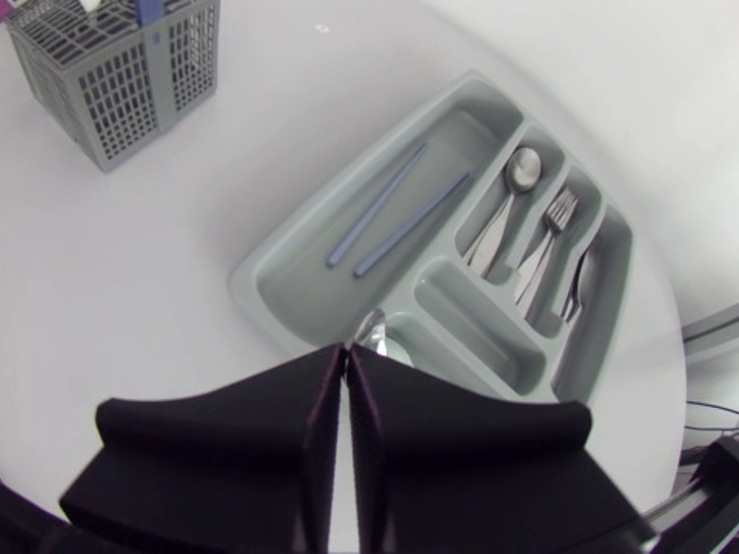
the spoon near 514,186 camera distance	35.4 centimetres
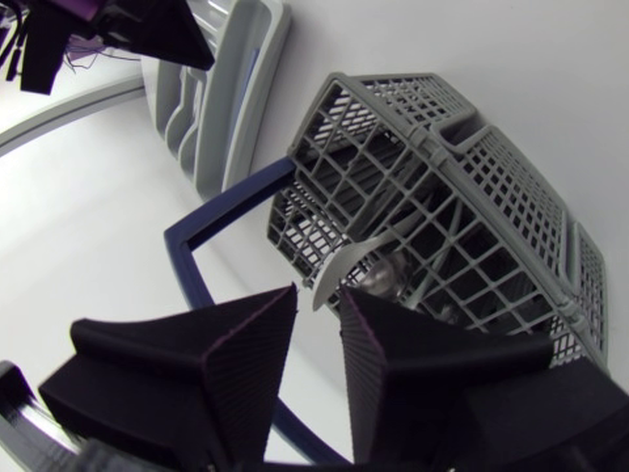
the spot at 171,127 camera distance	49.1 centimetres
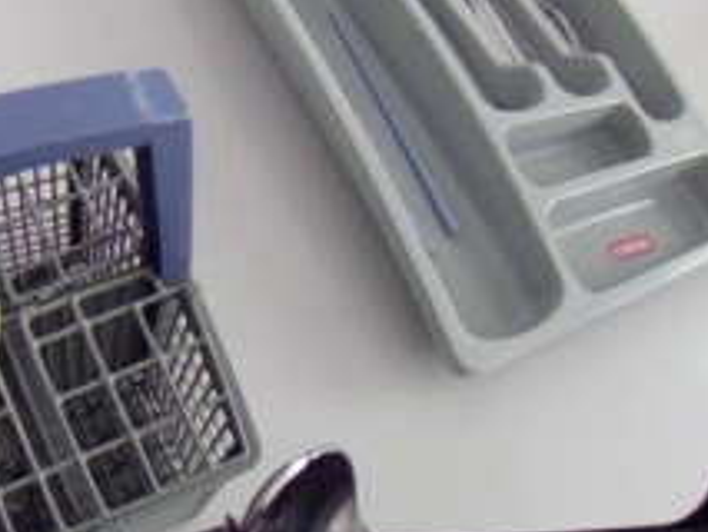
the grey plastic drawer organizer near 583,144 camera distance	49.3 centimetres
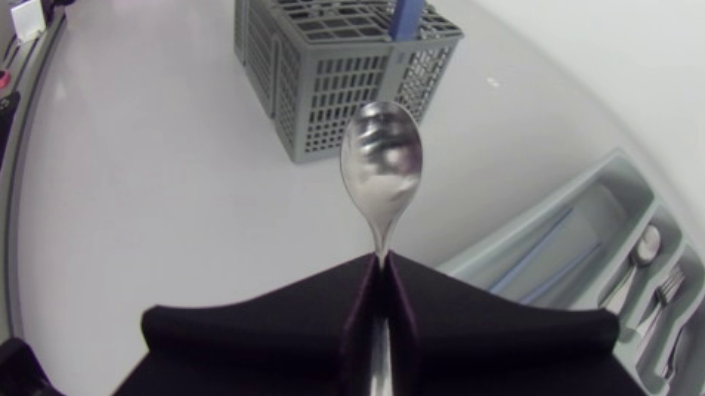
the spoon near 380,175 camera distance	11.0 centimetres
